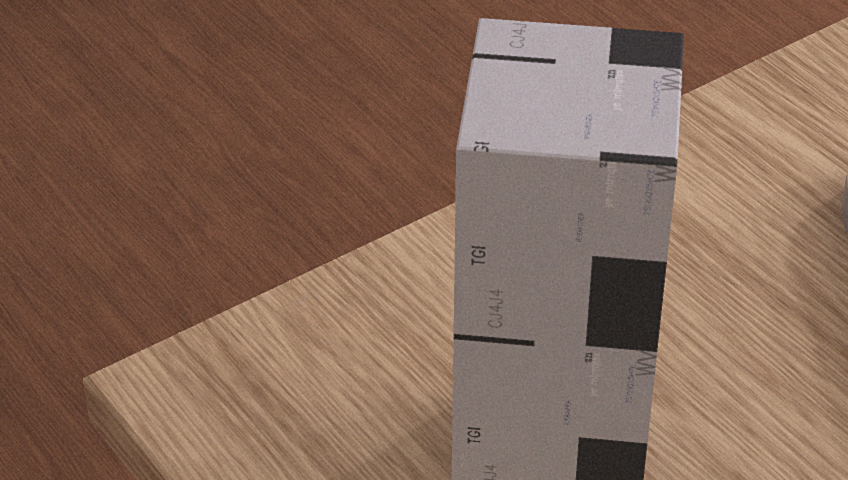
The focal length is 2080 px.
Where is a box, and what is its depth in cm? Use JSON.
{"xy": [561, 248], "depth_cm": 69.5}
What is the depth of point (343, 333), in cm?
87.6
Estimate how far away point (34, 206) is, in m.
1.925
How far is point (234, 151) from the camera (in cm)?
198.4
